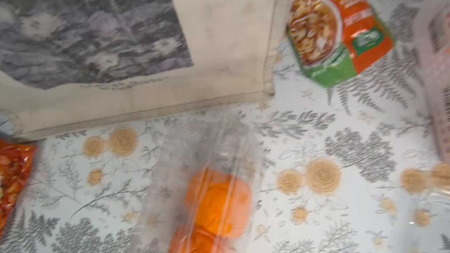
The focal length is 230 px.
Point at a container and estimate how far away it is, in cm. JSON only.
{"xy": [189, 238], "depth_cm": 21.7}
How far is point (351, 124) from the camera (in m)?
0.297
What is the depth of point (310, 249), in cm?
26.8
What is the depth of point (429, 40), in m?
0.275
